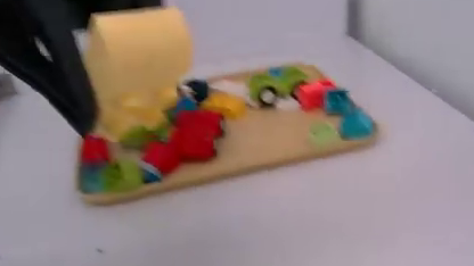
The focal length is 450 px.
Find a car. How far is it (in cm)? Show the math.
Location: (274, 85)
Edge pixels: (250, 95), (305, 74)
Span in the image = √((305 - 250)² + (95 - 74)²) = 59 px
Real span ≈ 8.9 cm
Distance from the camera = focal length · real span / span in the image = 450 · 8.9 / 59 = 67.9 cm
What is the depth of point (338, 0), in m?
0.833
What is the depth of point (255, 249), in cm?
42.4
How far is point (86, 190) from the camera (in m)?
0.498
